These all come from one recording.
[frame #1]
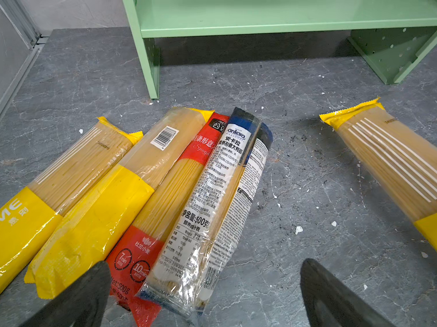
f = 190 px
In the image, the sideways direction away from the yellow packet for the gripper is right.
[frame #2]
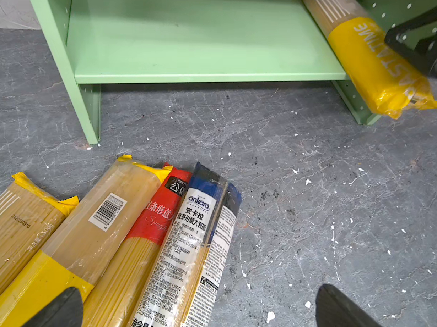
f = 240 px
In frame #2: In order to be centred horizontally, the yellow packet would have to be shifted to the left.
